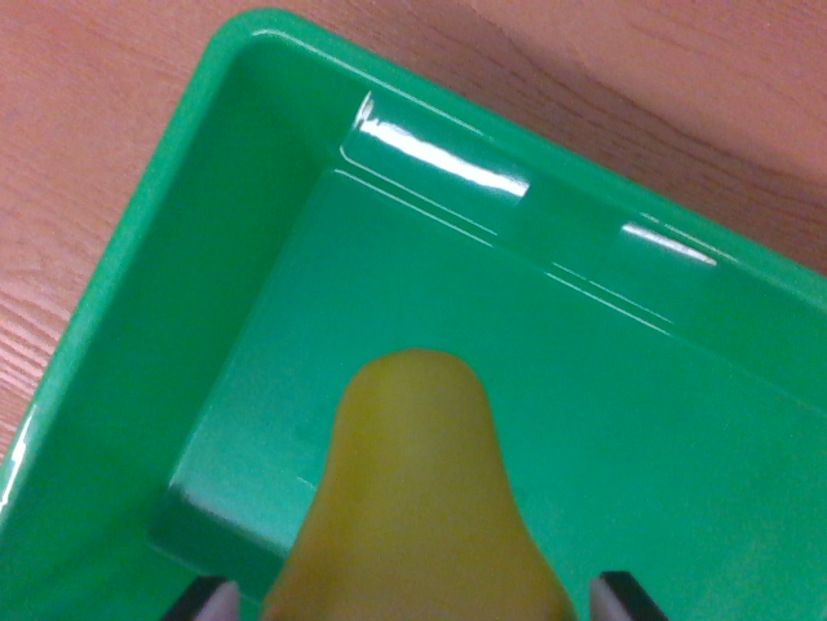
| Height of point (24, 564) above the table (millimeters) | 98 |
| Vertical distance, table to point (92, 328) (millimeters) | 130 |
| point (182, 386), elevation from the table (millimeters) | 39 |
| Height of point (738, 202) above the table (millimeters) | 0 |
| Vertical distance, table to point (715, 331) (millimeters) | 26 |
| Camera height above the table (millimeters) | 425 |
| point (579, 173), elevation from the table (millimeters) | 132 |
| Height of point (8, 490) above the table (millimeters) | 130 |
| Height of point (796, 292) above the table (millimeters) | 133 |
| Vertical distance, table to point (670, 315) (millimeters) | 16 |
